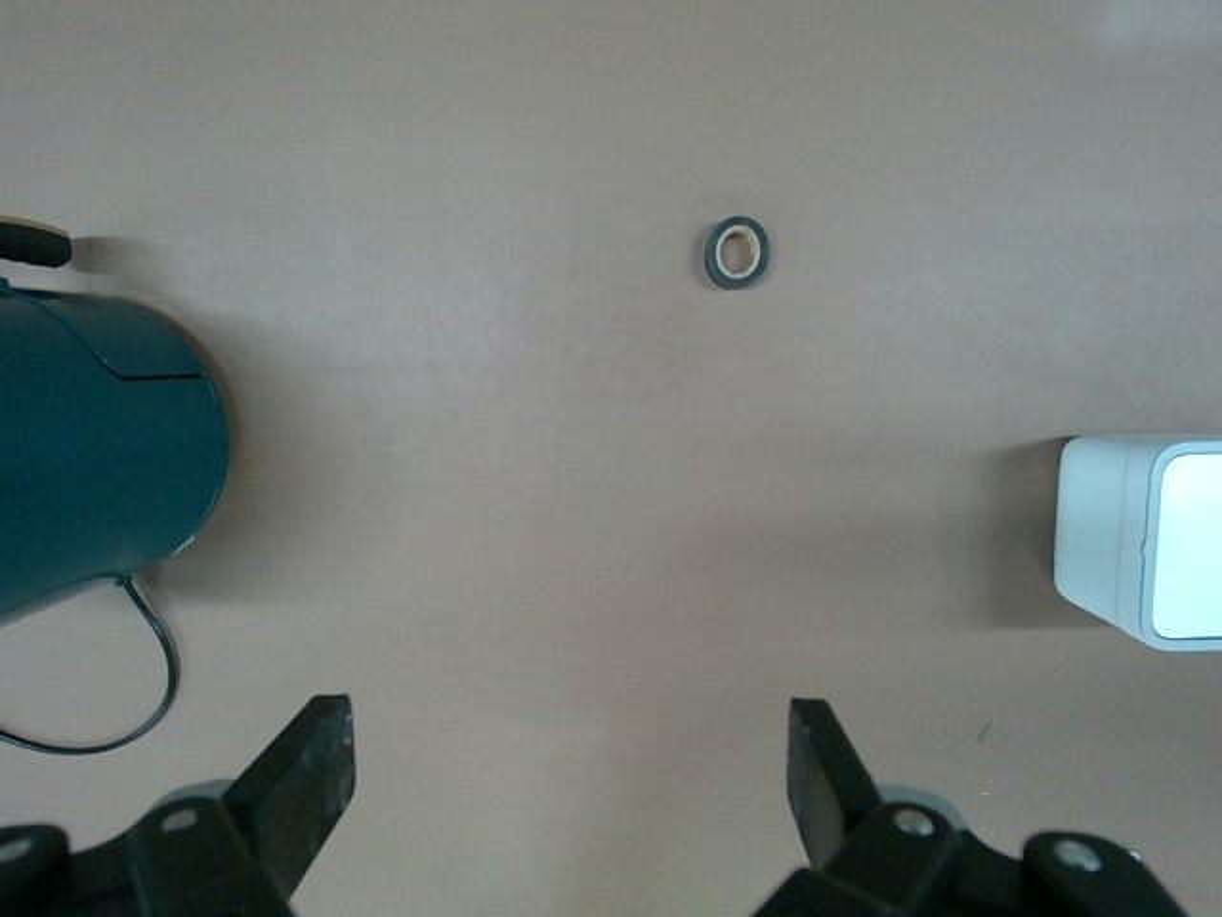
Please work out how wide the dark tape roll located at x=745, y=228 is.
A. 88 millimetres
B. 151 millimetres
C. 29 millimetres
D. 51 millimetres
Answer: D.
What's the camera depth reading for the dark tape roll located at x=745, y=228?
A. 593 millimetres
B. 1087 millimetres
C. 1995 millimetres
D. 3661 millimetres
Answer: A.
